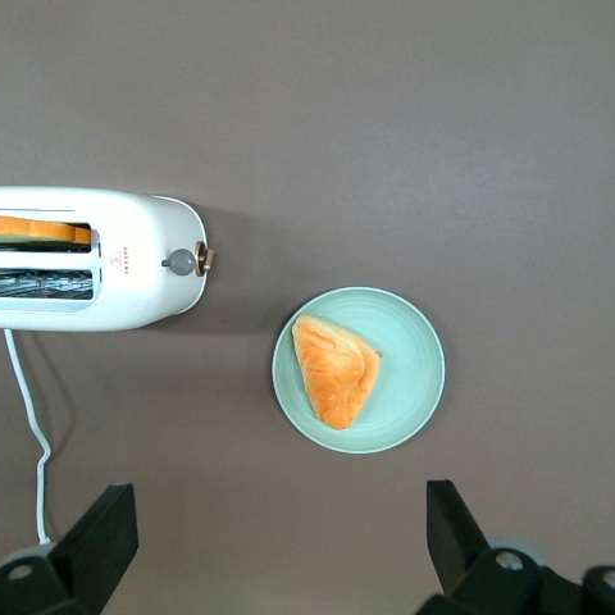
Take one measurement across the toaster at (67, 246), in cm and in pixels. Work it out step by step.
Actual size ≈ 12.6 cm
Endpoints: (67, 188), (67, 331)
Size in the image = 331 - 188 = 143 px
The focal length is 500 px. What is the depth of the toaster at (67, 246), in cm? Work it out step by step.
Depth = focal length · actual size / size in the image = 500 · 12.6 / 143 = 44.1 cm
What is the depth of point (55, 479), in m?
0.63
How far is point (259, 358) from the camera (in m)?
0.60
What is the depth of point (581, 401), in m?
0.58
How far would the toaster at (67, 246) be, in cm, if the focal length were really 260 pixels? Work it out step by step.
Depth = focal length · actual size / size in the image = 260 · 12.6 / 143 = 22.9 cm
